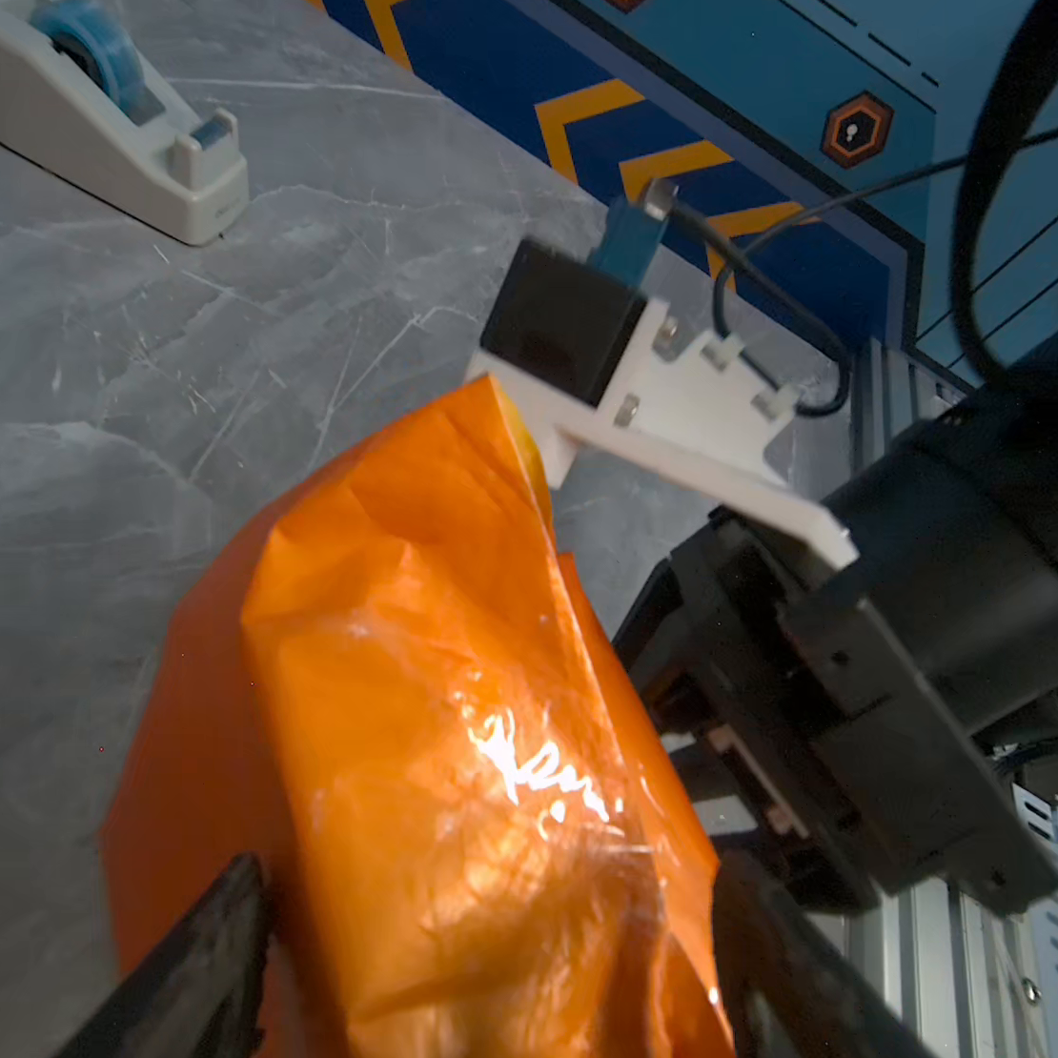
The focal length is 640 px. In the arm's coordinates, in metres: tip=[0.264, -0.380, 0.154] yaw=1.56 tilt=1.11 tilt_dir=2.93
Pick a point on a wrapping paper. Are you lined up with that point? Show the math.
Wrapping paper: at (445, 756)
Where the gripper would land if it went straight down: (499, 887)
Offset right in the image ≈ -0.013 m
Offset up in the image ≈ 0.014 m
Image right, in the arm's axes = (cos(yaw), sin(yaw)) = (cos(1.56), sin(1.56)) = (0.011, 1.000)
Image up, in the arm's axes = (-sin(yaw), cos(yaw)) = (-1.000, 0.011)
Move = offset right · image right + offset up · image up = -0.013 · (0.011, 1.000) + 0.014 · (-1.000, 0.011) = (-0.014, -0.013) m
Goal = tip + move = (0.264, -0.380) + (-0.014, -0.013) = (0.250, -0.393) m
Length of the move = √((-0.014)² + (-0.013)²) = 0.019 m
Lined up (within 0.02 m)? 0.019 < 0.02, so yes
